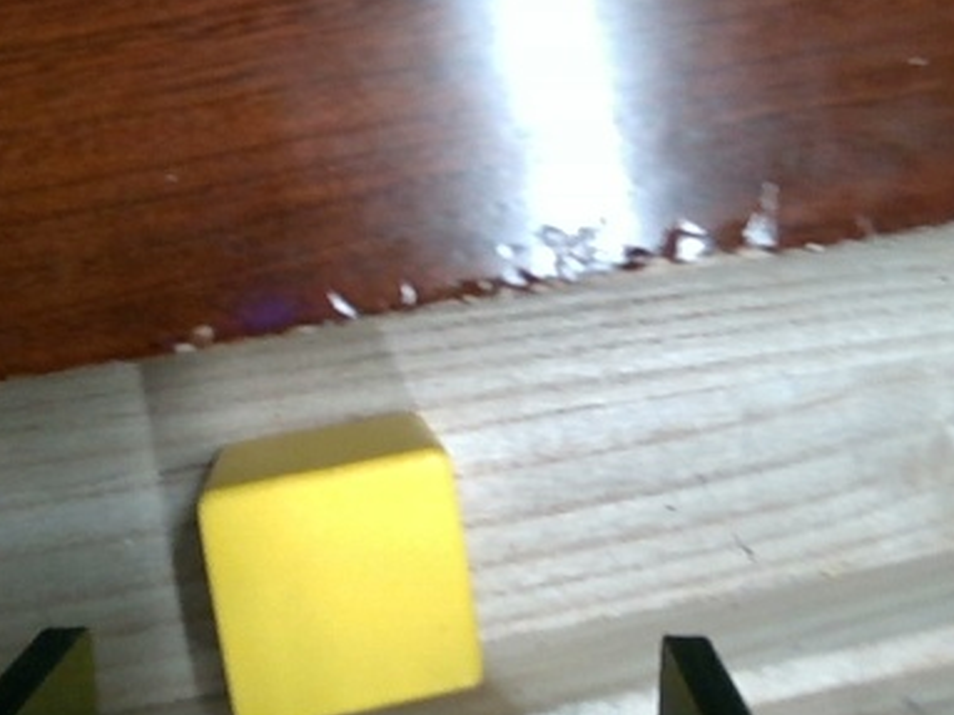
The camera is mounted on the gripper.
I want to know how far the block is from the camera.
[1] 0.30 m [2] 0.48 m [3] 0.18 m [4] 0.11 m
3
Horizontally speaking, is the block right of the tool tip?
[1] Yes [2] No
2
